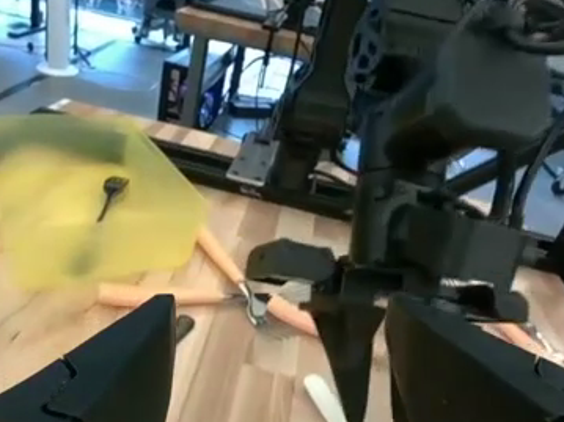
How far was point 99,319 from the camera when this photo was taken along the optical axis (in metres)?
0.410

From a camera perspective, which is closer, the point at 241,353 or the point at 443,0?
the point at 443,0

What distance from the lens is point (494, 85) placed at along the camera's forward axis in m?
0.243

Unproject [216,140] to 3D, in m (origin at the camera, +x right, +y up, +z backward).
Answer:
(-0.105, 0.111, -0.801)

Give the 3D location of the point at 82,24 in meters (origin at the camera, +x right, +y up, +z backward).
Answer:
(-1.667, 1.560, -4.152)

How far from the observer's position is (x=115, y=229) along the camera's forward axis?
1.417ft

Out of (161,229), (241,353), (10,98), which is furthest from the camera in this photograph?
(10,98)

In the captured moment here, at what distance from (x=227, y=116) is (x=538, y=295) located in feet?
7.639

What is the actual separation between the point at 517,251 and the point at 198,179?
46.6 cm

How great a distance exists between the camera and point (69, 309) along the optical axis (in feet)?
1.345

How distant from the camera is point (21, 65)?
130.97 inches

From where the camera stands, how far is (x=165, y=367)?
0.093 meters

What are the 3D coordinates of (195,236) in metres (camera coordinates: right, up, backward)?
(-0.085, -0.025, -0.490)

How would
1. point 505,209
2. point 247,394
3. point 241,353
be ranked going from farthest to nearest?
point 241,353 > point 247,394 > point 505,209

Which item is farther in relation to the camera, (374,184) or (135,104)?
(135,104)

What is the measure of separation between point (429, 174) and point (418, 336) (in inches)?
8.62

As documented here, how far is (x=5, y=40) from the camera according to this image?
12.179 ft

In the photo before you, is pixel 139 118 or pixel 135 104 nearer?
pixel 139 118

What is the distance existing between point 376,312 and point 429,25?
0.615ft

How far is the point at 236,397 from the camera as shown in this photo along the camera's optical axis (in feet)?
1.233

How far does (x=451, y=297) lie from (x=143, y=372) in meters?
0.270

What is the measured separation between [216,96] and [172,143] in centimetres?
197.6

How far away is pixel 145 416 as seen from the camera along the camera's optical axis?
8.1 centimetres
